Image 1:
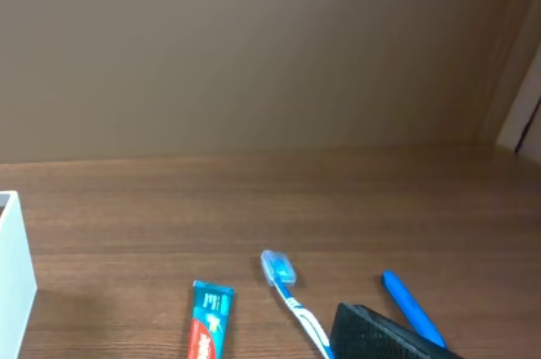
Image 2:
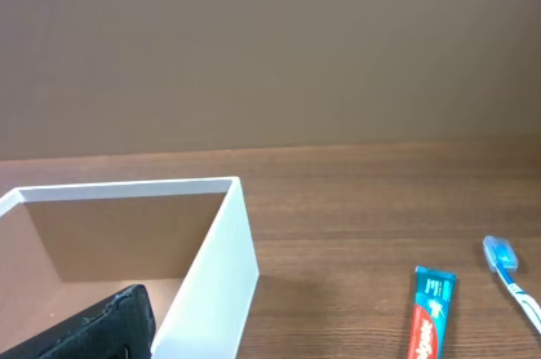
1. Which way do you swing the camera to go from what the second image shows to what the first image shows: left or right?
right
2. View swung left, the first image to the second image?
yes
